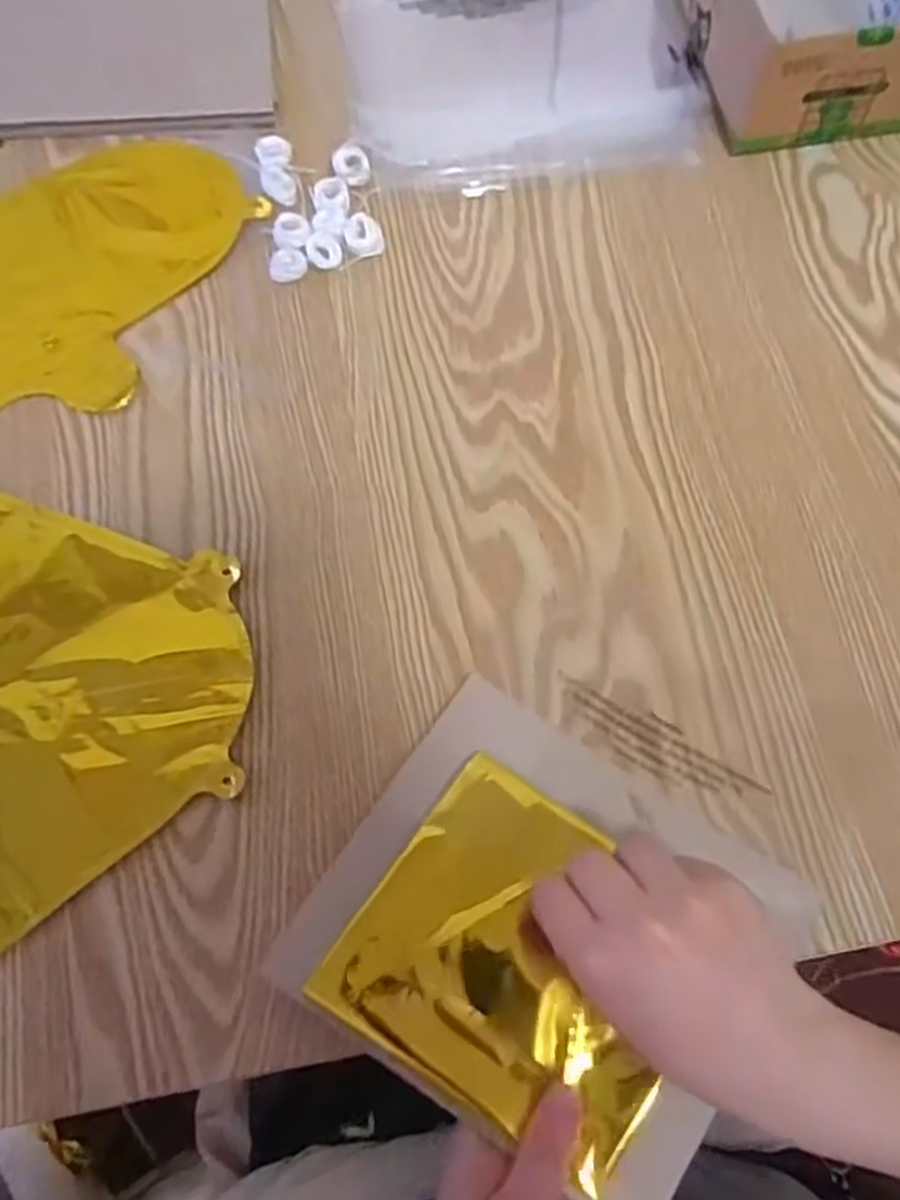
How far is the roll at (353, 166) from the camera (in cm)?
50.3
